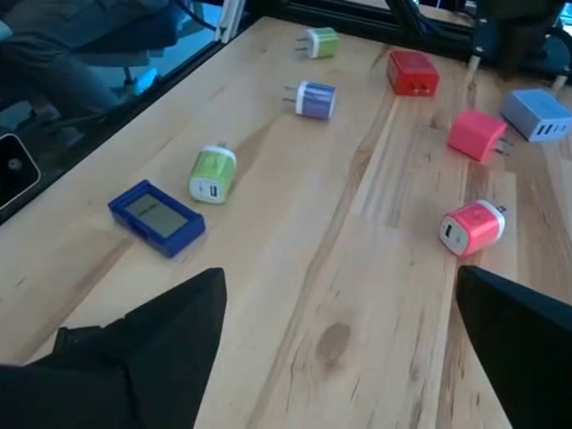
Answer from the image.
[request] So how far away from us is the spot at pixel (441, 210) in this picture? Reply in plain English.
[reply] In camera coordinates, the spot at pixel (441, 210) has a depth of 31.3 cm.
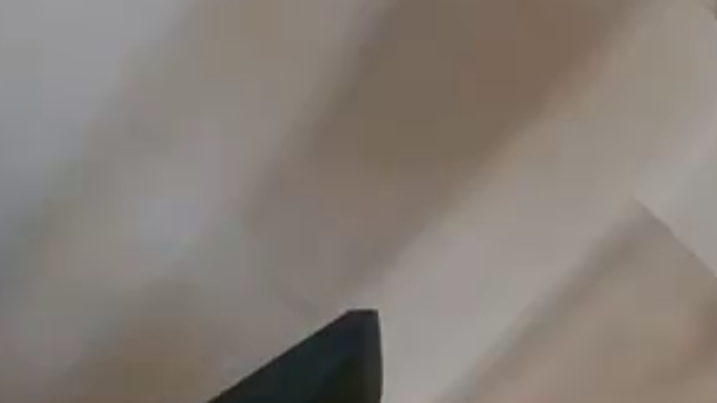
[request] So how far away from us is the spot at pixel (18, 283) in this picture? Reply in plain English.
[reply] In camera coordinates, the spot at pixel (18, 283) has a depth of 18.9 cm.
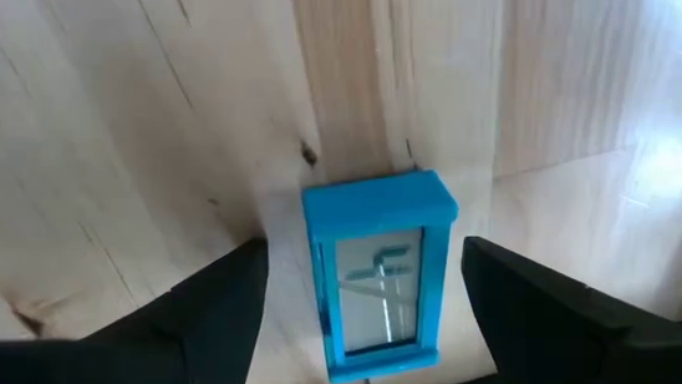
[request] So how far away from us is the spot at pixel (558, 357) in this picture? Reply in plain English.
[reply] In camera coordinates, the spot at pixel (558, 357) has a depth of 7.0 cm.
